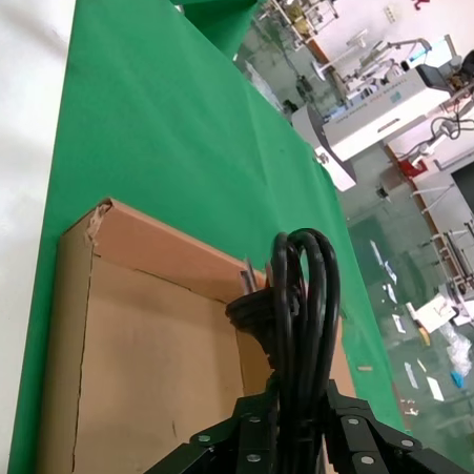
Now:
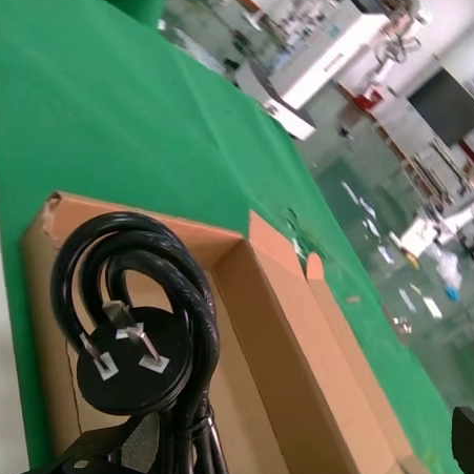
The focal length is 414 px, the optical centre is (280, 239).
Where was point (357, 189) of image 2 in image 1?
[384, 252]
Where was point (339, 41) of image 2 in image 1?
[399, 107]
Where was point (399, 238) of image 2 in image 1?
[416, 309]
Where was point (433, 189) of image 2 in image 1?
[459, 269]
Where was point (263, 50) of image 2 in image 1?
[322, 99]
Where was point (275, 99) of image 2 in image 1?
[325, 147]
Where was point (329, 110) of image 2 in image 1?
[373, 169]
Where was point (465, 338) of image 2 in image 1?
[462, 429]
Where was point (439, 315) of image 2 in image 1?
[440, 398]
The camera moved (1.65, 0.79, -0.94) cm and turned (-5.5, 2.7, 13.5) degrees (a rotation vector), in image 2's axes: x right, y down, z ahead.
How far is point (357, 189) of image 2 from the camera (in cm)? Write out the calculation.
Same point in image 1: (384, 252)
Lens distortion: small
With the camera's turn undone = (384, 252) rotated by (5.5, -2.7, -13.5) degrees = (360, 190)
Disparity in x = 360 − 357 = 3 px, too small to triangulate
Estimated depth ≈ 415.3 cm
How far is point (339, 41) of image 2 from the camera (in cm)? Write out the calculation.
Same point in image 1: (399, 107)
Lens distortion: small
With the camera's turn undone = (399, 107) rotated by (5.5, -2.7, -13.5) degrees = (343, 41)
Disparity in x = 343 − 339 = 4 px, too small to triangulate
Estimated depth ≈ 274.0 cm
